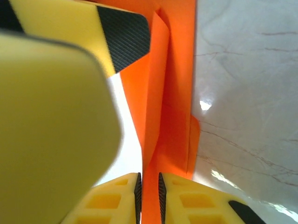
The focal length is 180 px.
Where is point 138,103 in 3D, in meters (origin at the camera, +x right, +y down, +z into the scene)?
(-0.005, -0.005, 0.110)

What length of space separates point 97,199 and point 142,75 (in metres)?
0.06

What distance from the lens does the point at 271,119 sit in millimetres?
62

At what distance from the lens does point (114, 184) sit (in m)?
0.07

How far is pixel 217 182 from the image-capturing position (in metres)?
0.09

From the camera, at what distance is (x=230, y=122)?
0.07 m

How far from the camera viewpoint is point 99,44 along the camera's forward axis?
0.258 ft

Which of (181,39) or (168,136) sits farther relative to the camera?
(168,136)

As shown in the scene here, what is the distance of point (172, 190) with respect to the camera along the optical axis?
0.229 feet

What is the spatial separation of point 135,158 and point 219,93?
3.46 inches

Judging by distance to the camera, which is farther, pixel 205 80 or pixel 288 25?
pixel 205 80

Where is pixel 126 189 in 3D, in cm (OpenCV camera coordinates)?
(-0.8, 3.0, 7.1)

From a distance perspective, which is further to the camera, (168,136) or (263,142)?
(168,136)

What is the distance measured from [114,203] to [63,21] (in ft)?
0.24

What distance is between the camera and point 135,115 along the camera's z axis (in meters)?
0.12

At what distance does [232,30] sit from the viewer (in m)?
0.06

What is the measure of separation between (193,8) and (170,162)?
2.99 inches
